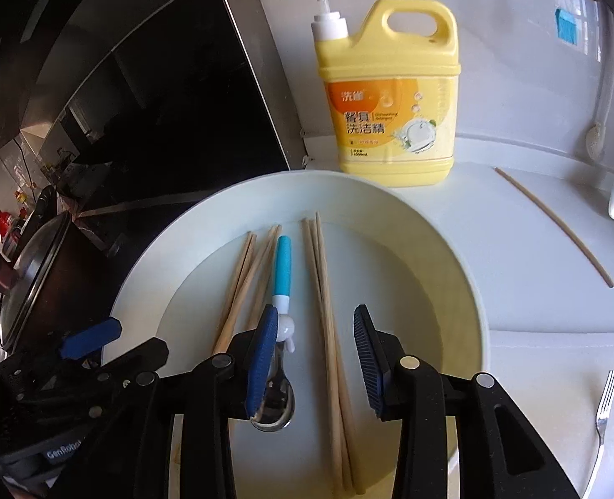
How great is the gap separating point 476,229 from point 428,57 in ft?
0.592

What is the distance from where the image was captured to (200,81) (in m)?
0.229

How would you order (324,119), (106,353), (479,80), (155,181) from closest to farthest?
1. (106,353)
2. (479,80)
3. (324,119)
4. (155,181)

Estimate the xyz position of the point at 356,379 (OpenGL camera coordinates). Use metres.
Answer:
(0.034, -0.091, -0.161)

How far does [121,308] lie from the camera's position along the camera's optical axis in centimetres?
19.0

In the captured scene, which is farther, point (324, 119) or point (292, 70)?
point (324, 119)

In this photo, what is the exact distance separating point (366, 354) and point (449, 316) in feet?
0.313

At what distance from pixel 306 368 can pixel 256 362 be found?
0.108 metres

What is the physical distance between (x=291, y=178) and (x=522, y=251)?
0.816 ft

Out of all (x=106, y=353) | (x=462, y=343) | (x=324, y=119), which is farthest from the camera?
(x=324, y=119)

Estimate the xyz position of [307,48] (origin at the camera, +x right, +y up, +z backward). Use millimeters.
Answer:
(-2, 249, -245)

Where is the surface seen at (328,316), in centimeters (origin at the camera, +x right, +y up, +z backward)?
(1.6, -5.1, -19.1)

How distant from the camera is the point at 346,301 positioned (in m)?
0.199

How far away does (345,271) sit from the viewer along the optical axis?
0.216 metres

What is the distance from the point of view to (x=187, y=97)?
249 mm

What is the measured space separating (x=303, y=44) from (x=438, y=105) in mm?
180

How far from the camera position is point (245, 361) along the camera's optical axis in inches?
3.09

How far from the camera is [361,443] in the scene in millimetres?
131

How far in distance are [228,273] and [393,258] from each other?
15.7cm

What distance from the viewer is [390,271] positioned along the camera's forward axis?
204 mm

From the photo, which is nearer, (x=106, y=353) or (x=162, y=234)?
(x=106, y=353)

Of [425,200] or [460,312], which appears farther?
[425,200]

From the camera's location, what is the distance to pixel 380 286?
0.199 m
